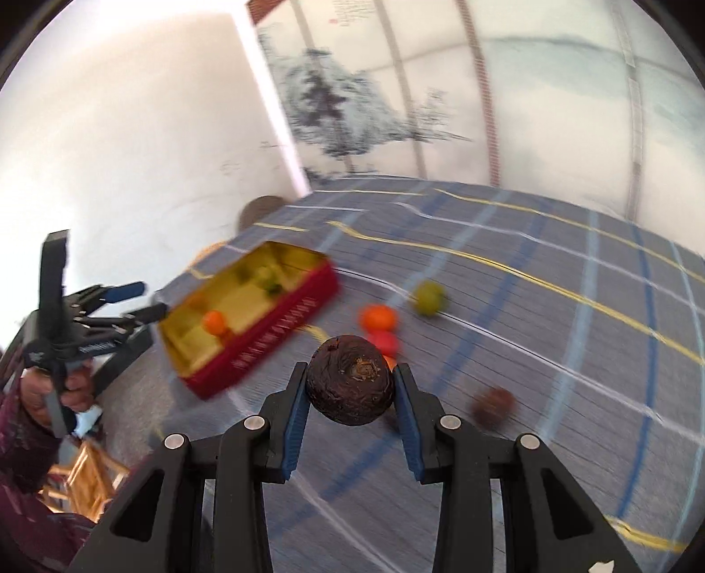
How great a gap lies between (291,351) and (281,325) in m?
0.051

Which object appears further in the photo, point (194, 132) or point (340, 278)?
point (194, 132)

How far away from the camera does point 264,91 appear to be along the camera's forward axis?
1503mm

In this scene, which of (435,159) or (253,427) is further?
(435,159)

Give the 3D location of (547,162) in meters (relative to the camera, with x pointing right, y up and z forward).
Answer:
(0.598, 0.391, 0.623)

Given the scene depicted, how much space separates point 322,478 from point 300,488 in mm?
20

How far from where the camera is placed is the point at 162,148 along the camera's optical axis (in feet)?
4.027

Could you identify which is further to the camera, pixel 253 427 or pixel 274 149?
pixel 274 149

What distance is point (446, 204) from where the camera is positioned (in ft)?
1.647

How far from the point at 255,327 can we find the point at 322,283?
10.0cm

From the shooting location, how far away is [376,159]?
1364mm

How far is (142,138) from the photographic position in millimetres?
1108

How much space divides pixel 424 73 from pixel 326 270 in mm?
1009

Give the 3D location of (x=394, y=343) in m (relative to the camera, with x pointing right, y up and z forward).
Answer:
(0.039, -0.052, 0.247)

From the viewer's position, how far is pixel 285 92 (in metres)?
1.429

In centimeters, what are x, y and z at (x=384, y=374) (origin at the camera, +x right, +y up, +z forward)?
(1.3, -3.5, 10.7)

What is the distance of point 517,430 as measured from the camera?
0.534ft

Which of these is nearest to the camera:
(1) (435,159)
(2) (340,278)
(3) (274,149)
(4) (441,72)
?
(2) (340,278)

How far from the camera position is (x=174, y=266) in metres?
1.531

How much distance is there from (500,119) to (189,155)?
1680mm

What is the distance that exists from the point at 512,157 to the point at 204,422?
38.89 inches

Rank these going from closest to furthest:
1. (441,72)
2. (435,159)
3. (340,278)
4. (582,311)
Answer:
(582,311) → (340,278) → (441,72) → (435,159)

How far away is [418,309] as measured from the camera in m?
0.280
